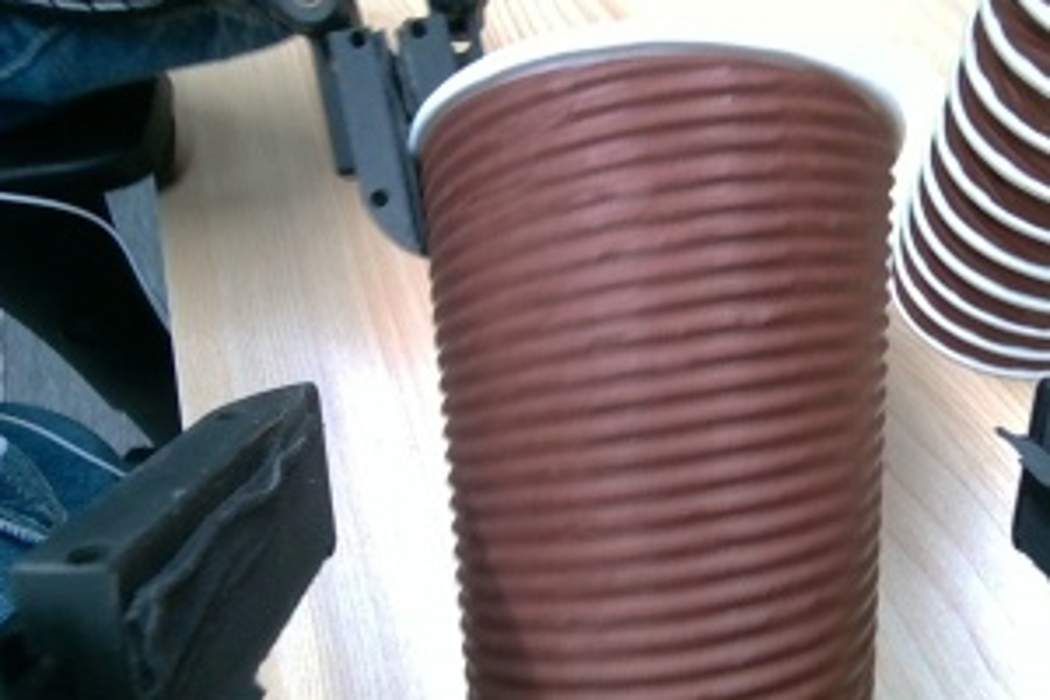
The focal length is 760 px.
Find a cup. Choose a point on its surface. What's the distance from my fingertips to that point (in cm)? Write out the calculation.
Where the fingertips would meet: at (668, 397), depth ~ 11.2 cm
Cup: at (656, 169), depth ~ 9.7 cm
Forward = object depth - fingertip depth = 9.7 - 11.2 = -1.5 cm
Right of the fingertips ~ -0.3 cm
Down from the fingertips ~ -3.0 cm
Straight-line distance = sqrt(forward**2 + right**2 + down**2) = sqrt((-1.5)**2 + (-0.3)**2 + (-3.0)**2) = 3.4 cm
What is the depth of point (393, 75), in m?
0.134
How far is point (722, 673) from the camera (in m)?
0.100
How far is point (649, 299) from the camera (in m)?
0.098
